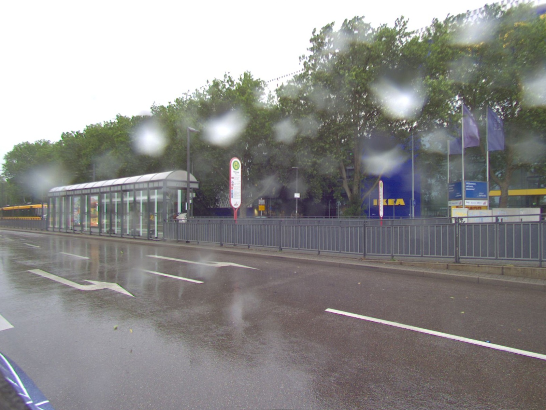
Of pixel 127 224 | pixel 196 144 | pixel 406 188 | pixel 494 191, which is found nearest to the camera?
pixel 127 224

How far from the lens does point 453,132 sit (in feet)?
86.9

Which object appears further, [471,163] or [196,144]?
[196,144]

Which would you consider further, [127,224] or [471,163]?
[471,163]

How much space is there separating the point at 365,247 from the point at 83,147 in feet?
215

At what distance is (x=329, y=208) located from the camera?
67.4 m

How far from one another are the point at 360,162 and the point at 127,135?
36817 mm

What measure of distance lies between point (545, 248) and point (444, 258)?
72.8 inches

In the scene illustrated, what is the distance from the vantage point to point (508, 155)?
3214 centimetres

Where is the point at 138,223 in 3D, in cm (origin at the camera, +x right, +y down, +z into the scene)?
(-747, 100, 1923)

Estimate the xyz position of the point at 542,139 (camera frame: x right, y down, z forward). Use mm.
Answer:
(22741, -5331, 27952)

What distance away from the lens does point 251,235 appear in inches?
440

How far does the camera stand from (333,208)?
219 ft

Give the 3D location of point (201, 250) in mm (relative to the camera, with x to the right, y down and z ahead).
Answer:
(-2475, 1543, 11961)

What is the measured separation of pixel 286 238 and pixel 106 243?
10.7m

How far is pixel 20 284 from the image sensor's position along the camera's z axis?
7.27 metres

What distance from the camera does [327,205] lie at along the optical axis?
67.9m

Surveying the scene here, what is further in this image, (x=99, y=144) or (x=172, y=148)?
(x=99, y=144)

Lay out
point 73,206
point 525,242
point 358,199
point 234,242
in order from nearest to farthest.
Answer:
point 525,242
point 234,242
point 73,206
point 358,199

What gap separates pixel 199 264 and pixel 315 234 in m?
5.54

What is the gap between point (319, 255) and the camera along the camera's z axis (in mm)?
9403

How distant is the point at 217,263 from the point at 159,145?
31.1m

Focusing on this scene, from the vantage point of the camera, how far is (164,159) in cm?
4346
